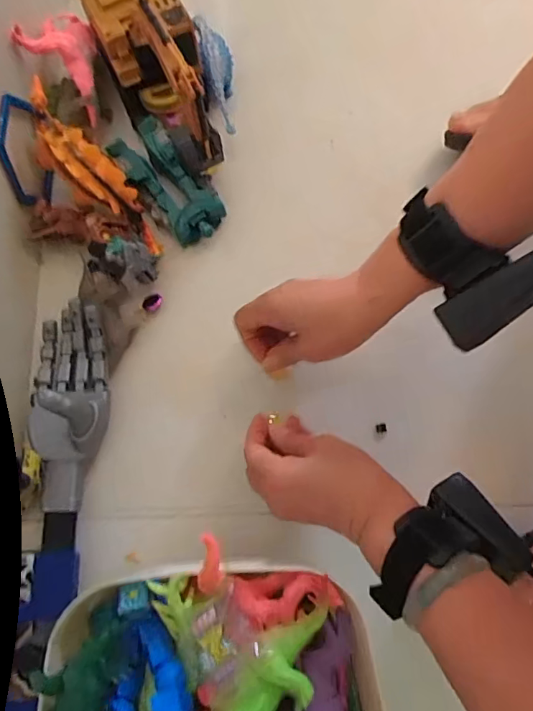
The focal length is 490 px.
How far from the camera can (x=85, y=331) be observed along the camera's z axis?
0.436m

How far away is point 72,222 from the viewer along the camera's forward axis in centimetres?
47.0

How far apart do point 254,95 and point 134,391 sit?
0.345 metres

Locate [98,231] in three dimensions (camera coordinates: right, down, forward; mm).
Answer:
(-158, -116, 464)

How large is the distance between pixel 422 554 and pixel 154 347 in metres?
0.302

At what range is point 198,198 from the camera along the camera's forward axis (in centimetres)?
48.1

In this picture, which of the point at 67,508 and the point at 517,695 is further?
the point at 67,508

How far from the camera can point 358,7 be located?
1.891 ft

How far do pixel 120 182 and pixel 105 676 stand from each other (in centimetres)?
38.5

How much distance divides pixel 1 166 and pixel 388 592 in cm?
45.5

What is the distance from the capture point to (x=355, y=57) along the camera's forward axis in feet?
1.800

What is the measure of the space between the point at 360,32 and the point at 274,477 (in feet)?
1.678

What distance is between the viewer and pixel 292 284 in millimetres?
381

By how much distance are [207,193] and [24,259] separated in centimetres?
18.8

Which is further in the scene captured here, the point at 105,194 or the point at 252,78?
the point at 252,78

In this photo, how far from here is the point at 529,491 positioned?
0.435 meters

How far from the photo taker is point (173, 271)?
0.493 meters

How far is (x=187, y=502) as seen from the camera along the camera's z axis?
1.412 feet

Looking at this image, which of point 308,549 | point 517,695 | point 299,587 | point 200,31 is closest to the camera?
point 517,695

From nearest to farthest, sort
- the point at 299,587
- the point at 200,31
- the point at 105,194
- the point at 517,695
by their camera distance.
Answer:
the point at 517,695, the point at 299,587, the point at 105,194, the point at 200,31

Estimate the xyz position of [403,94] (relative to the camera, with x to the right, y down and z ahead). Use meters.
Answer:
(0.146, -0.279, 0.527)

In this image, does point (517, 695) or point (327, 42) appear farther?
point (327, 42)

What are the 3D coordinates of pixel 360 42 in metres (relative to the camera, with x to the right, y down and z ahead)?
(0.106, -0.354, 0.558)
